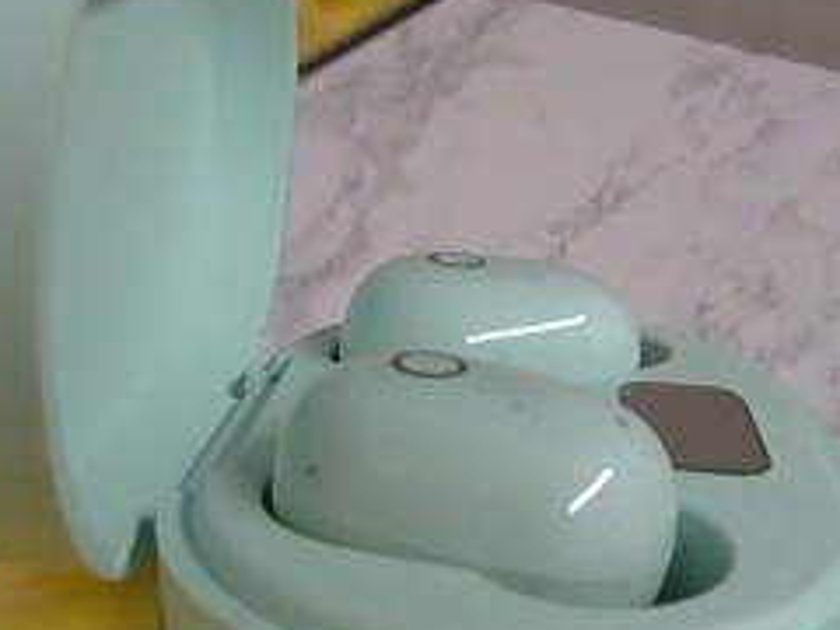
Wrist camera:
Question: Scanning the image from right to left, is the earbud @ (512, 474) passed before the lid?
Answer: yes

Question: Which has fewer pixel columns between it and the image's left edge: the earbud @ (512, 474) or the lid?
Answer: the lid

